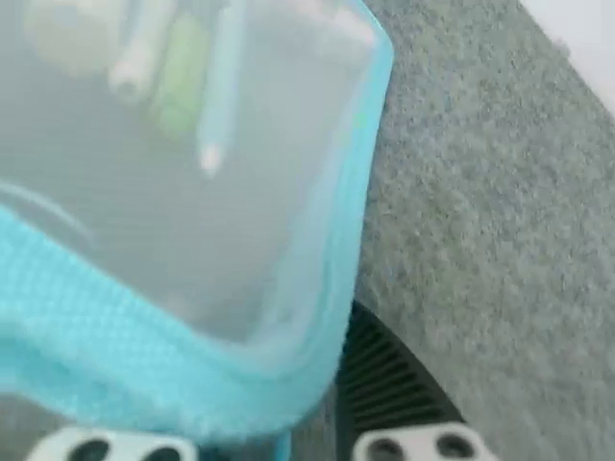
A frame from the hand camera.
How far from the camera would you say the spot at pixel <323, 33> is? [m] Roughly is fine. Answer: 0.20
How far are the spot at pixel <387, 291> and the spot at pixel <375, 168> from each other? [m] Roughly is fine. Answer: 0.06
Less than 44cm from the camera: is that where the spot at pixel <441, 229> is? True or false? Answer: true
